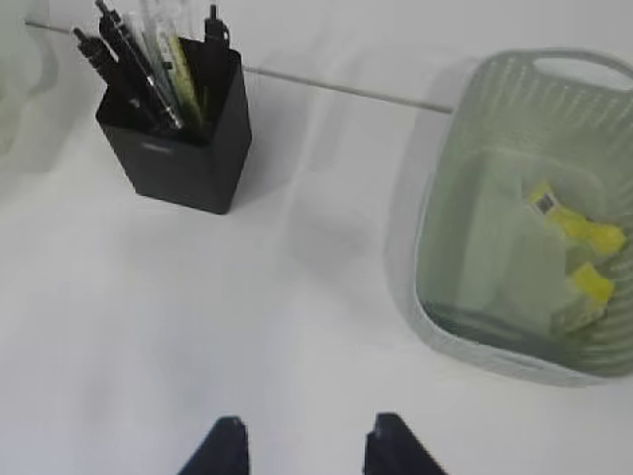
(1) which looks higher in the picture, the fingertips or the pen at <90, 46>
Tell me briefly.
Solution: In the picture, the pen at <90, 46> appears higher than the fingertips.
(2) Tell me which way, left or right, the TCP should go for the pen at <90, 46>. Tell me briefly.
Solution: The pen at <90, 46> is positioned to the gripper's left.
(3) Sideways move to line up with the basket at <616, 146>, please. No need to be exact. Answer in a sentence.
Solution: The off-center distance of the basket at <616, 146> from the gripper centerline is 0.23 metres right.
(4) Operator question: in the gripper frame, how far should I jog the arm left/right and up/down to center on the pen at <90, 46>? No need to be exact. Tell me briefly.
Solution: You'd move 0.12 metres left and 0.05 metres up.
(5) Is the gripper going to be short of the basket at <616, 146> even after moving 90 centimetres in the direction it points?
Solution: no
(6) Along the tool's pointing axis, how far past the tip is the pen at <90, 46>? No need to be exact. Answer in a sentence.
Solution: Depth-wise, along the approach, the pen at <90, 46> lies in front of the fingers by 0.32 metres.
